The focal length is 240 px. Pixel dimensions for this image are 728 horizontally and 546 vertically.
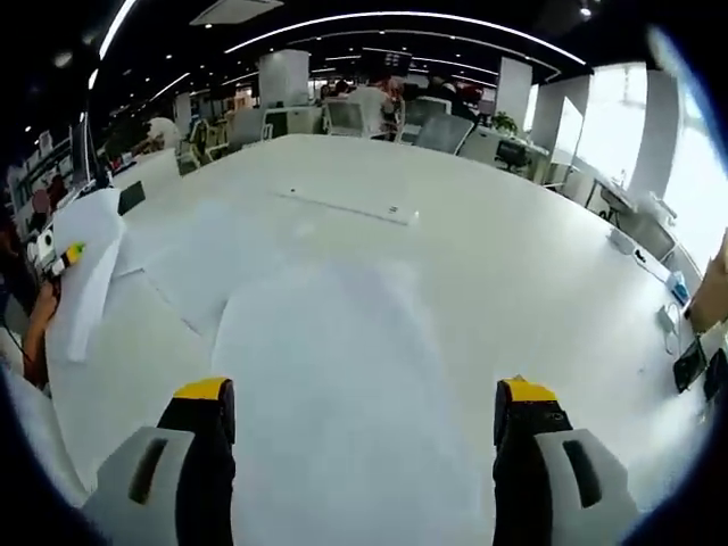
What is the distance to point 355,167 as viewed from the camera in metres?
0.552

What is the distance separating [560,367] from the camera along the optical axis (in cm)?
17.6

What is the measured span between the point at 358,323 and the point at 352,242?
128mm

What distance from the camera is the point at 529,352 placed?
0.194m

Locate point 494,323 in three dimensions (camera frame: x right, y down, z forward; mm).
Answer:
(136, 50, 222)

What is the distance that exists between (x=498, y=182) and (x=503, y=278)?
46.9 centimetres

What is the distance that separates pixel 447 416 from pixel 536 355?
0.122m

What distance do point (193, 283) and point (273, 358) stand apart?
15.7cm

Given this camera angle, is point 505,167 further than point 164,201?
Yes

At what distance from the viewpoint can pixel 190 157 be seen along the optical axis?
1765 millimetres

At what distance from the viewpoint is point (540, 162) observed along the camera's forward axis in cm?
253.3

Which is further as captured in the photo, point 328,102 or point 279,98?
point 279,98

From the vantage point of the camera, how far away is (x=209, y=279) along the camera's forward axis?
0.820ft

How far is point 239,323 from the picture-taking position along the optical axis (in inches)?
8.20

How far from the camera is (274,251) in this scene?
293 mm

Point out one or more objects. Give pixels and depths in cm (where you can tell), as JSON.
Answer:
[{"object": "long thin strip", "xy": [341, 206], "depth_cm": 38.8}, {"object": "phone", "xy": [688, 364]}, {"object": "white table", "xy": [512, 261], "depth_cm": 30.5}, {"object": "flat sheet", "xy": [341, 375], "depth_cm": 18.0}]

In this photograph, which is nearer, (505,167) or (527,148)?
(527,148)

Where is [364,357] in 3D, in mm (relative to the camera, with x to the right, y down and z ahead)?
(0, 68, 193)
